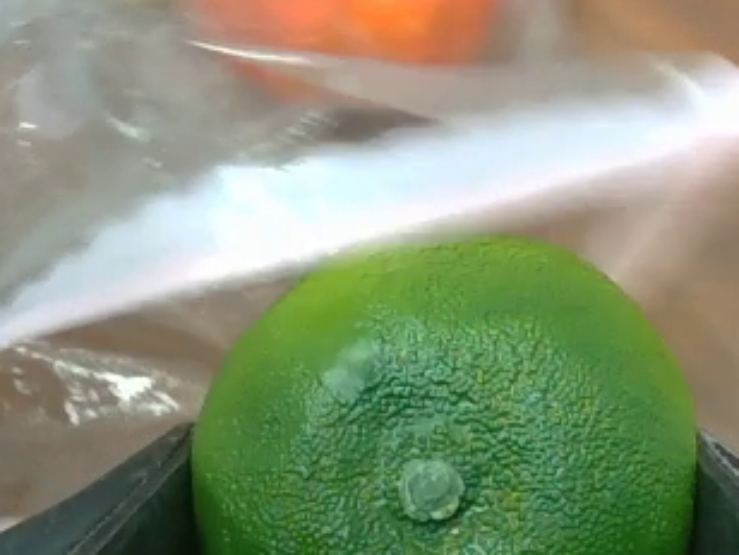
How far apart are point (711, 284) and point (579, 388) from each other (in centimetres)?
14.0

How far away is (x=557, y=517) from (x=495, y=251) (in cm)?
3.8

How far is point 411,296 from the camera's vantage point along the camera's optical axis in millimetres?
120

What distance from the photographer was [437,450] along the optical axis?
10.9cm

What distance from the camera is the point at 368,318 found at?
118 mm

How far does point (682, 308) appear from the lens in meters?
0.238

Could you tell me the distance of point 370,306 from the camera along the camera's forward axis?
12.0 cm

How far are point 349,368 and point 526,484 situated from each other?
1.00 inches

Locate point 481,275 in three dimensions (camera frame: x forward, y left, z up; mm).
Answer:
(122, -15, 0)

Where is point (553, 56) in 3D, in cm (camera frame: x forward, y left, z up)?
(26.3, -5.1, 6.1)

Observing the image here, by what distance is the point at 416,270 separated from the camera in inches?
4.88

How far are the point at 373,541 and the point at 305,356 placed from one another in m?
0.024

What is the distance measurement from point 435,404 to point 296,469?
0.018m

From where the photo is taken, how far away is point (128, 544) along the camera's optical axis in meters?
0.104

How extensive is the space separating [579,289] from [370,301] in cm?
2.8

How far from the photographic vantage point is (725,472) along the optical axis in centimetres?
11.6

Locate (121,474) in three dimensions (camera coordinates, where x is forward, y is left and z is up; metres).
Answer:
(0.121, 0.031, -0.025)

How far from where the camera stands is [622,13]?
26.2 cm
